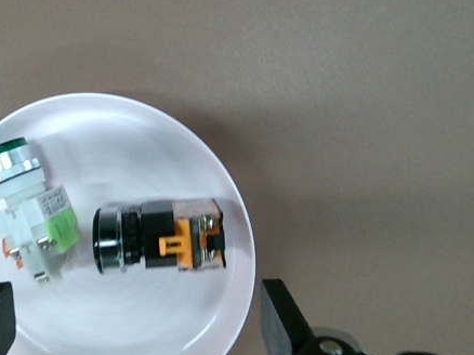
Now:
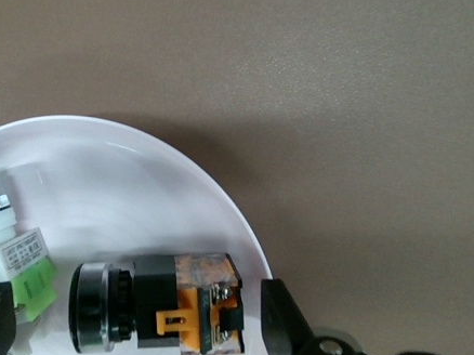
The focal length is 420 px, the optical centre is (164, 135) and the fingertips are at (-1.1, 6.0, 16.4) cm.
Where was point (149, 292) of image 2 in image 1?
[153, 224]
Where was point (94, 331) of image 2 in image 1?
[113, 256]
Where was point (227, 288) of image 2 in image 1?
[212, 220]
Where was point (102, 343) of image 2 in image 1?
[119, 266]
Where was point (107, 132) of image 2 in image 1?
[117, 106]
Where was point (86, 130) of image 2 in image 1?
[99, 105]
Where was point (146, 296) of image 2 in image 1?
[151, 227]
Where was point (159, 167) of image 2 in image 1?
[159, 133]
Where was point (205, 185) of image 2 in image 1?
[196, 147]
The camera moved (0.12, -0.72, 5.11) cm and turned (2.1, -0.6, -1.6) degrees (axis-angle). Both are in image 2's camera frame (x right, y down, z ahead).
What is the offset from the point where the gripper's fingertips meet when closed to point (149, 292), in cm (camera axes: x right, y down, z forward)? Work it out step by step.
Same point in image 1: (153, 224)
Lens distortion: small
With the camera's turn undone = (153, 224) rotated by (-2.1, 0.6, 1.6) degrees = (155, 240)
Parallax in y = 240 − 292 = -52 px
Pixels from centre = 240 − 135 = 105 px
Depth = (focal length × move down − pixels from centre × move ahead) / parallax = (420 × (-0.72) − 105 × 5.11) / (-52) = (-302.4 − 536.55) / (-52) = -838.95 / (-52) = 16.1 cm
Right of the camera = (x − centre x) × depth / focal length = (149 − 164) × 16.1 / 420 = -0.6 cm
Down from the camera = (y − centre y) × depth / focal length = (292 − 135) × 16.1 / 420 = 6.0 cm
Offset = (right, down, depth) − fingertips = (-0.6, 6.0, 16.1) − (-1.1, 6.0, 16.4) = (0.5, 0.0, -0.3) cm
Would the fingertips close on that exact spot? yes
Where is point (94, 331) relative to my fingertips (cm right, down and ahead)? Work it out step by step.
Same point in image 1: (113, 256)
Lens distortion: small
With the camera's turn undone = (113, 256) rotated by (-2.1, 0.6, 1.6) degrees = (113, 271)
Parallax in y = 271 − 331 = -60 px
Pixels from centre = 271 − 135 = 136 px
Depth = (focal length × move down − pixels from centre × move ahead) / parallax = (420 × (-0.72) − 136 × 5.11) / (-60) = (-302.4 − 694.96) / (-60) = -997.36 / (-60) = 16.6 cm
Right of the camera = (x − centre x) × depth / focal length = (94 − 164) × 16.6 / 420 = -2.8 cm
Down from the camera = (y − centre y) × depth / focal length = (331 − 135) × 16.6 / 420 = 7.7 cm
Offset = (right, down, depth) − fingertips = (-2.8, 7.7, 16.6) − (-1.1, 6.0, 16.4) = (-1.7, 1.7, 0.2) cm
Would the fingertips close on that exact spot? no
